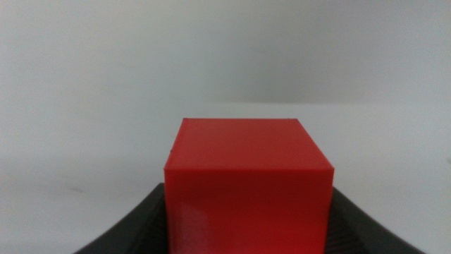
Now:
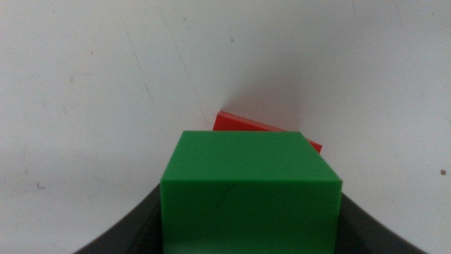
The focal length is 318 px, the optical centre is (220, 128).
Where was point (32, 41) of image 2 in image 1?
[69, 55]
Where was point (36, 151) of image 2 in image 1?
[78, 156]
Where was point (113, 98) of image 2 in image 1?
[146, 105]
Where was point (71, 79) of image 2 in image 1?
[107, 89]
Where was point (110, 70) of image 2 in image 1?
[142, 80]
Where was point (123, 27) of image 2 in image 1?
[153, 38]
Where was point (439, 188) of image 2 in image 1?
out of view
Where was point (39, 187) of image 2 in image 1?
[81, 189]
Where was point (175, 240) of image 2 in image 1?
moved
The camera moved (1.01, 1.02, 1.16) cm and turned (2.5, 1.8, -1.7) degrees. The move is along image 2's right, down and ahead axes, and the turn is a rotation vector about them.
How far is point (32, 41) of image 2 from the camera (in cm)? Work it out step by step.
Match in image 1: (69, 55)
Lens distortion: small
With the camera's turn undone = (69, 55) rotated by (-2.5, -1.8, 1.7) degrees = (60, 64)
Parallax in x = 60 - 32 = 28 px
Pixels from centre = 60 - 220 = -160 px
Depth = (focal length * move right - pixels from centre * move ahead) / parallax = (318 * 1.01 - (-160) * 1.16) / 28 = (321.18 - (-185.6)) / 28 = 506.78 / 28 = 18.1 cm
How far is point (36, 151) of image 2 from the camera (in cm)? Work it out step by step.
Match in image 1: (78, 156)
Lens distortion: small
With the camera's turn undone = (78, 156) rotated by (-2.5, -1.8, 1.7) degrees = (64, 166)
Parallax in x = 64 - 36 = 28 px
Pixels from centre = 64 - 220 = -156 px
Depth = (focal length * move right - pixels from centre * move ahead) / parallax = (318 * 1.01 - (-156) * 1.16) / 28 = (321.18 - (-180.96)) / 28 = 502.14 / 28 = 17.9 cm
